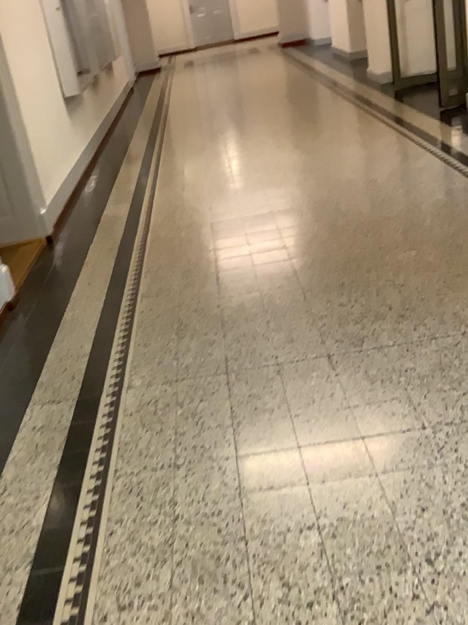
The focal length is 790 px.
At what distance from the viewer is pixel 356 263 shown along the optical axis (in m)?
3.98

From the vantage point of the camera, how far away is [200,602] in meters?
1.98

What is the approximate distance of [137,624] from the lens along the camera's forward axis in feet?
6.34

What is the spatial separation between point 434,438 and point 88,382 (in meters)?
1.43

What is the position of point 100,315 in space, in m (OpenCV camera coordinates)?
(-0.67, 0.02, 3.93)

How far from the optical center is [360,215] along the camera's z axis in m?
4.71

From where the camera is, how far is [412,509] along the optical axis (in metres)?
2.19

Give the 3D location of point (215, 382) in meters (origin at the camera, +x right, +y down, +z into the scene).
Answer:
(-0.07, 0.27, 3.06)

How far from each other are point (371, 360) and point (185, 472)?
0.89m

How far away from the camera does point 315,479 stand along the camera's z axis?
2.38m

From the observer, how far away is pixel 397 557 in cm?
202

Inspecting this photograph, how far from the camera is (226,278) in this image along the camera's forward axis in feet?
13.3

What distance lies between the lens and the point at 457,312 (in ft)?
10.8

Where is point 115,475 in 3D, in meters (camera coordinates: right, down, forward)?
(-0.39, 0.53, 2.57)
